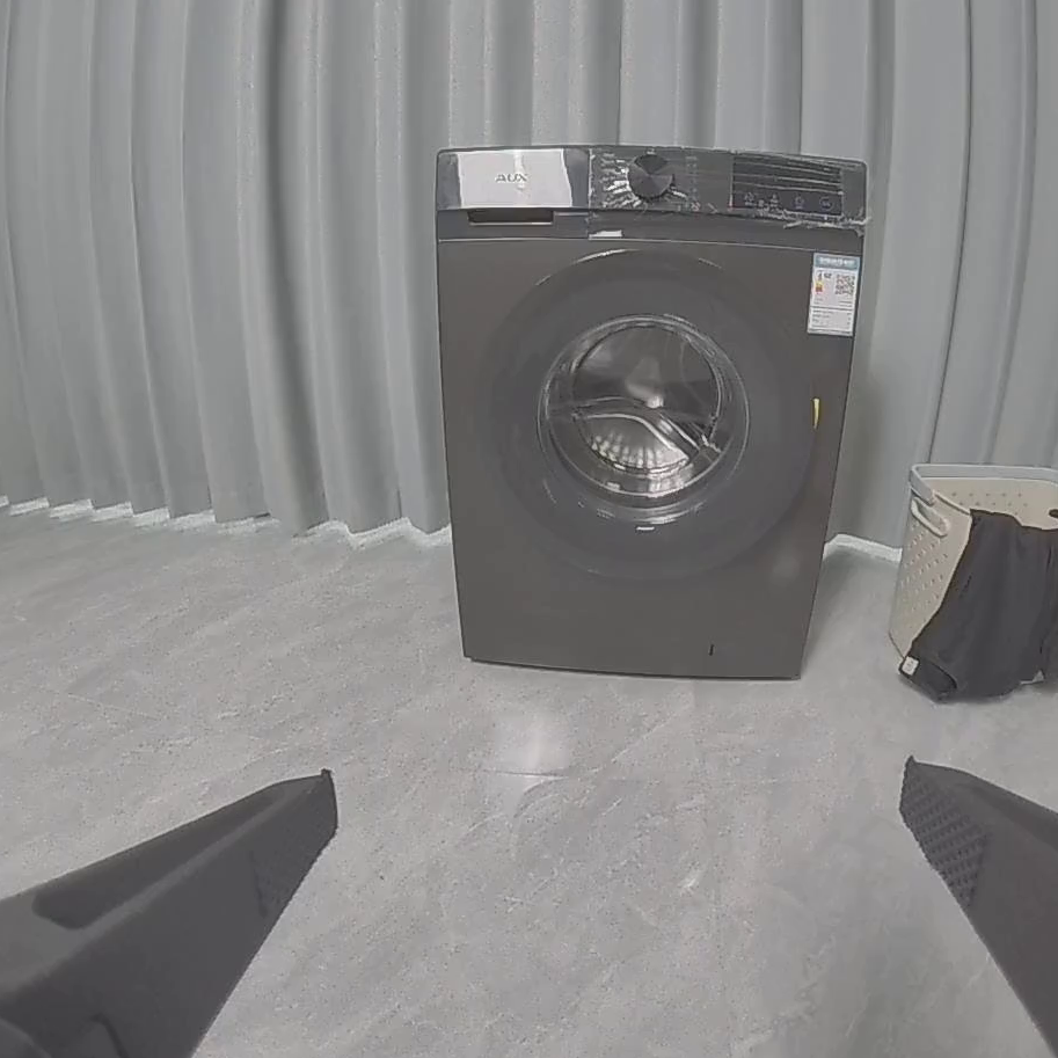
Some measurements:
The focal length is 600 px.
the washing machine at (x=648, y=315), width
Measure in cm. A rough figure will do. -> Around 59 centimeters, I'd say.
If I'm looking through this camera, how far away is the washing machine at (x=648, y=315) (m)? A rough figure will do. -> It's 0.80 meters away.
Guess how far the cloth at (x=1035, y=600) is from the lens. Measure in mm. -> Estimated at 829 millimeters.
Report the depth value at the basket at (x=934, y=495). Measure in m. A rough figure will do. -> Looks like 0.95 meters.
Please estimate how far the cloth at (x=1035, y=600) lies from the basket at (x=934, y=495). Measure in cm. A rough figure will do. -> approx 24 centimeters
